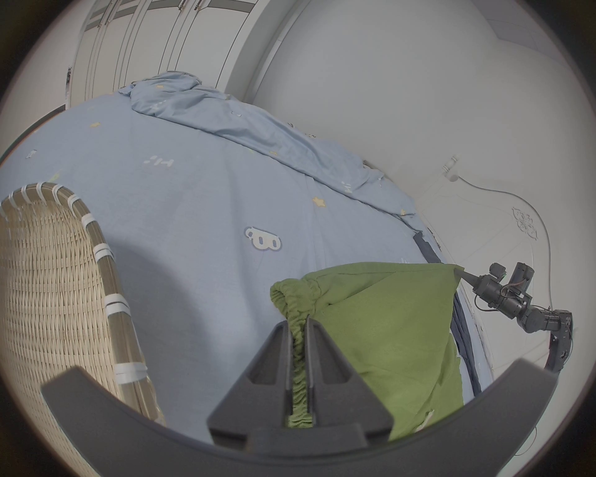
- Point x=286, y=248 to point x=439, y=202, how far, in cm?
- approximately 130.4 centimeters
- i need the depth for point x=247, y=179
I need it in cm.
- approximately 27.9 centimeters
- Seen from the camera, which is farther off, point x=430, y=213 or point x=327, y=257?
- point x=430, y=213
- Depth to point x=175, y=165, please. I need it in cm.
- approximately 21.2 centimeters
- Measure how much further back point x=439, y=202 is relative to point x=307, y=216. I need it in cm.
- approximately 63.5 centimeters
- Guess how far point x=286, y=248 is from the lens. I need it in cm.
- approximately 22.2 centimeters
